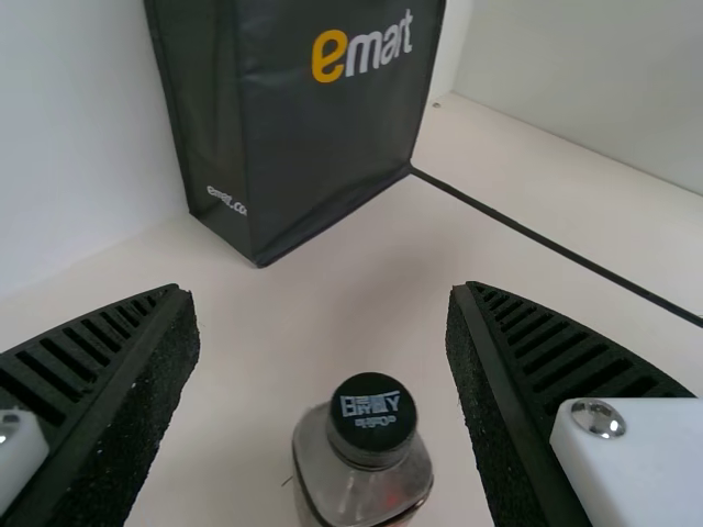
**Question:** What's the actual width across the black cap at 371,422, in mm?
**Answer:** About 37 mm.

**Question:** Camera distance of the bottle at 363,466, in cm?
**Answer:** About 18.0 cm.

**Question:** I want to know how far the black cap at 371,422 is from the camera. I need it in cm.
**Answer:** About 18.1 cm.

